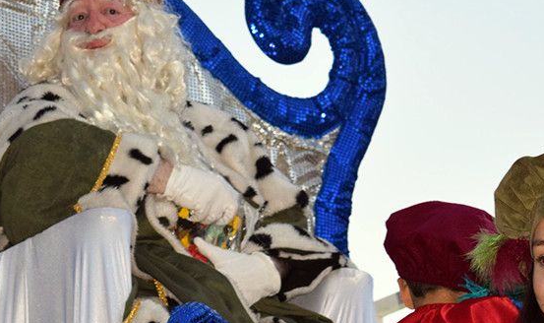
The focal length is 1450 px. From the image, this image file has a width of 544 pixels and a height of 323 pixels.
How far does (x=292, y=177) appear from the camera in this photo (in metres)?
5.29

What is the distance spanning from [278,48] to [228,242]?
3.52 ft

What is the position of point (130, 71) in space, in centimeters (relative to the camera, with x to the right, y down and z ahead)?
(-46, -29, 473)

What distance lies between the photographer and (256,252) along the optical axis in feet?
14.4

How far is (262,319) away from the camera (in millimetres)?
4217

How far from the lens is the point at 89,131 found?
420cm

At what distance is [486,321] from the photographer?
3.38m

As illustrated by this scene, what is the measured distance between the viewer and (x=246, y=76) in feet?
17.5

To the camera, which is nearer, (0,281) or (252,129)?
(0,281)

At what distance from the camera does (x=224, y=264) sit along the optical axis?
4.26m

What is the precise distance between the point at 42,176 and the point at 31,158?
3.2 inches

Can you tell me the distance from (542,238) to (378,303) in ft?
9.18

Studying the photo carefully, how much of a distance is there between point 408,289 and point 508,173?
1.07 meters

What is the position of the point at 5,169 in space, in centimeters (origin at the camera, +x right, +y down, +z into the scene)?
(-77, 2, 420)

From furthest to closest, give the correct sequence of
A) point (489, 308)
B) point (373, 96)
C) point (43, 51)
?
point (373, 96) → point (43, 51) → point (489, 308)

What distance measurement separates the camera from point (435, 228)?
3.70 meters

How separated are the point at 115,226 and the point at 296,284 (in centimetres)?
81

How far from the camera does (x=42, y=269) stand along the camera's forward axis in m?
3.90

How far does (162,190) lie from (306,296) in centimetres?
60

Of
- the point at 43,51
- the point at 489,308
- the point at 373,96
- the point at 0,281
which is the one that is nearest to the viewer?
the point at 489,308

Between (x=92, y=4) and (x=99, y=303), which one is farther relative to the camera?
(x=92, y=4)

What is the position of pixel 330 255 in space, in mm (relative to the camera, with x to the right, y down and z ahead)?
(180, 291, 4504)

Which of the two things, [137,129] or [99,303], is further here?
[137,129]
